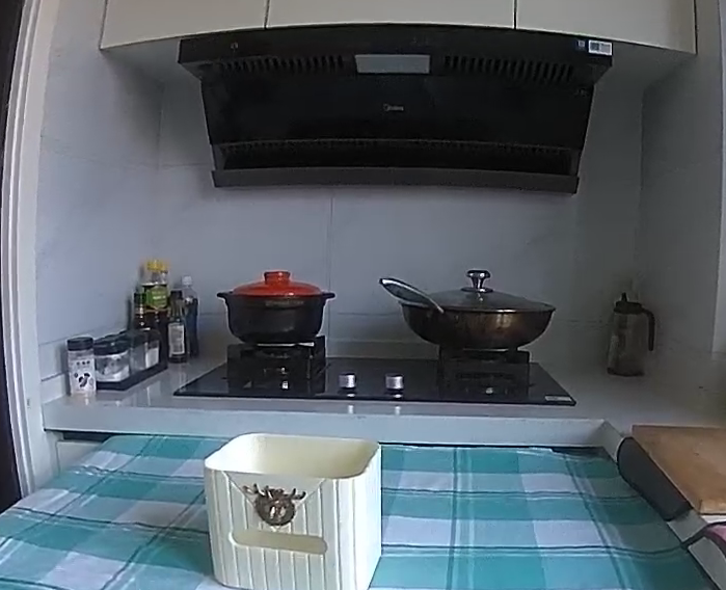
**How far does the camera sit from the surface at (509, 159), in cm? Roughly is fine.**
146 cm

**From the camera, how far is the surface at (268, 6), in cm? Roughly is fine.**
123 cm

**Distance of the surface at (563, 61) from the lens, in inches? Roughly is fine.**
47 in

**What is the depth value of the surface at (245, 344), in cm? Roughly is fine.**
135 cm

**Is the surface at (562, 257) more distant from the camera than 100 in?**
no

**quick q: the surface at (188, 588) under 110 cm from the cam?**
yes

